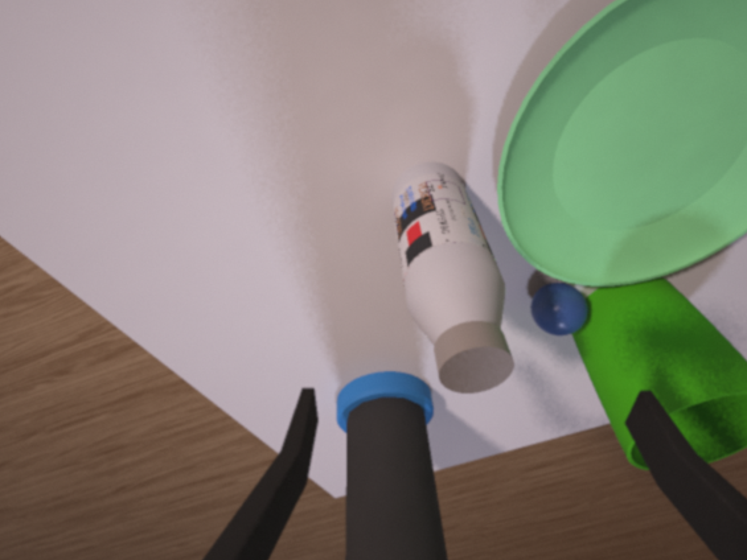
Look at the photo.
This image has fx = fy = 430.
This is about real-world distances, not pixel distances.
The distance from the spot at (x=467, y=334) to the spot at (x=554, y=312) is 0.162 m.
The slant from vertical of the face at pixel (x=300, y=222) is 90 deg.
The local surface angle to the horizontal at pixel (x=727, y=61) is 0 deg.
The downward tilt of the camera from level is 48 deg.
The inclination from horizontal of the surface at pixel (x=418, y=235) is 90 deg.
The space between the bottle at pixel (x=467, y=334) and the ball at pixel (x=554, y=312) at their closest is 0.091 m.
